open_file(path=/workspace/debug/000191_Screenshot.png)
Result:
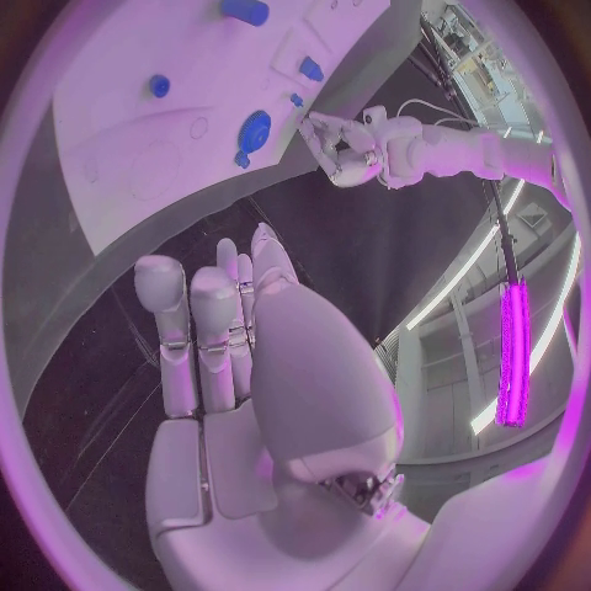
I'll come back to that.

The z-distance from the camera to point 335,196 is 30 in.
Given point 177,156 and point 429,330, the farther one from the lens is point 429,330.
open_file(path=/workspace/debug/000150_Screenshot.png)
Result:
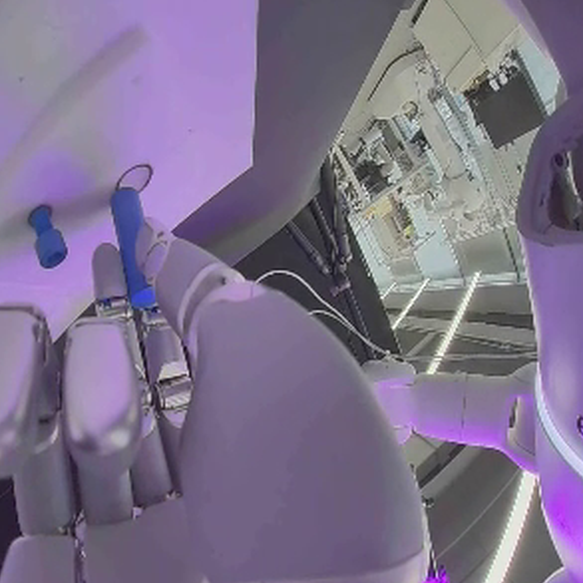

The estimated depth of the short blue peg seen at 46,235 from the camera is 3 in.
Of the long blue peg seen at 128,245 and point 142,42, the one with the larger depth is the long blue peg seen at 128,245.
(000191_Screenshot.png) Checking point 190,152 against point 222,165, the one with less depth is point 190,152.
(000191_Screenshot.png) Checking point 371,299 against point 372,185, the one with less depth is point 372,185.
